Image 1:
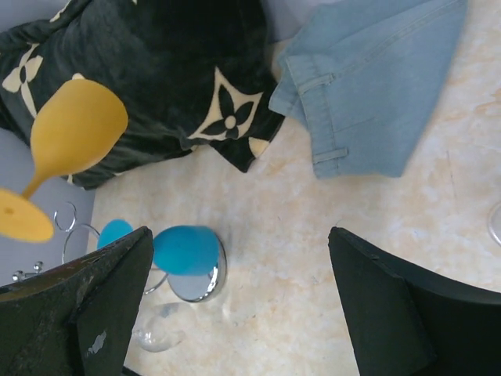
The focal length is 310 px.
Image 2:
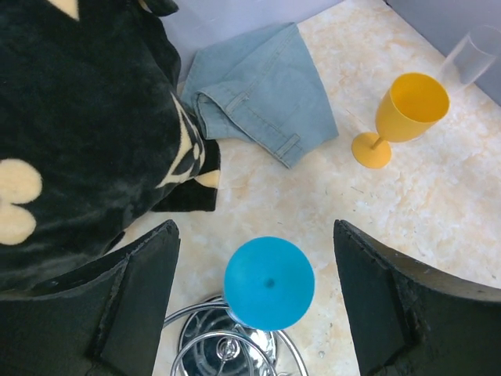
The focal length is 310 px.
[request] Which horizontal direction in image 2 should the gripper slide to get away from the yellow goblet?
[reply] left
